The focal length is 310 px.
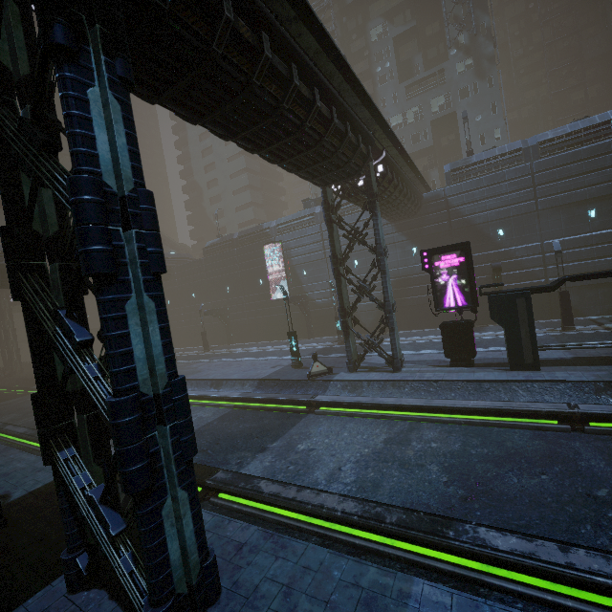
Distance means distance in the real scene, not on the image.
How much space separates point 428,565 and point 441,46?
5546 centimetres

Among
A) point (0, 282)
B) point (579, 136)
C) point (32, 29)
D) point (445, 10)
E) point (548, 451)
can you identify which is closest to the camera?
point (32, 29)

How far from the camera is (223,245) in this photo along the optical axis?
39.9 m

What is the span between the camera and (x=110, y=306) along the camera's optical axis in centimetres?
417

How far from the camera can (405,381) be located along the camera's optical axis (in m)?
14.6

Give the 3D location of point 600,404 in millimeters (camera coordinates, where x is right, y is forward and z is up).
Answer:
(9722, 10117, -3241)

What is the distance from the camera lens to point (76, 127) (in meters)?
4.08

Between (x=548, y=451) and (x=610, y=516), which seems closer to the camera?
(x=610, y=516)

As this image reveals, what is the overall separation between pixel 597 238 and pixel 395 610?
27234mm

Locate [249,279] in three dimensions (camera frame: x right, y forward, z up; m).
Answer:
(-7.03, 37.81, 3.25)

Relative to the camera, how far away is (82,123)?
4133 mm

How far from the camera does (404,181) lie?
20984mm

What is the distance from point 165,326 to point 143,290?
651mm

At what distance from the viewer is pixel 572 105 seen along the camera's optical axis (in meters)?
50.1

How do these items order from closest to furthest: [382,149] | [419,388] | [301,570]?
[301,570]
[419,388]
[382,149]

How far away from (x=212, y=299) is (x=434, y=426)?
114 feet

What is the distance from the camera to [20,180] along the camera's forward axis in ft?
18.2

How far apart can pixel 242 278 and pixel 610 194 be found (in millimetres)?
33926

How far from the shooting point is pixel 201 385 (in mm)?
21688

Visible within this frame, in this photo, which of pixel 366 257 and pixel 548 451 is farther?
pixel 366 257

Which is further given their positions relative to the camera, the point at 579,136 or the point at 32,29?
the point at 579,136

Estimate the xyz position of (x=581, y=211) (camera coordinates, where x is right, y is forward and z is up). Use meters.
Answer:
(19.74, 21.89, 6.74)

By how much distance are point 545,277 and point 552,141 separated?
10.1 meters
